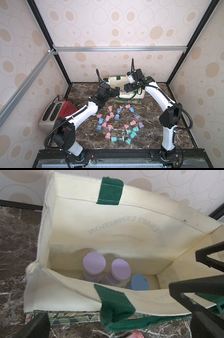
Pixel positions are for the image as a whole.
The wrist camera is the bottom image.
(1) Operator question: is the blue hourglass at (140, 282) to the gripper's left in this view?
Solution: no
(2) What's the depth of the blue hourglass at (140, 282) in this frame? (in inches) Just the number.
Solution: 11.8
